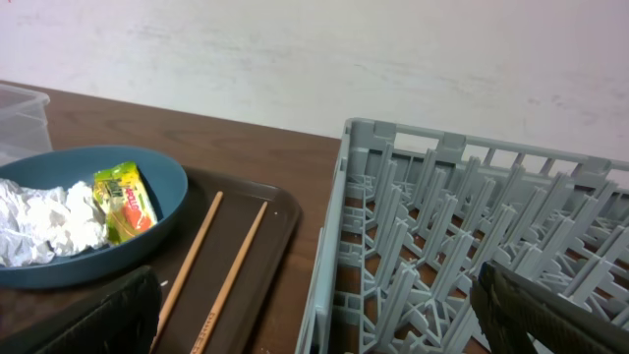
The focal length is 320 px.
(1) what's the x/y/z offset of the snack wrapper from the fingertips in centimeters? camera axes: x right, y down, z forward
Solution: (-20.8, -1.2, 25.1)
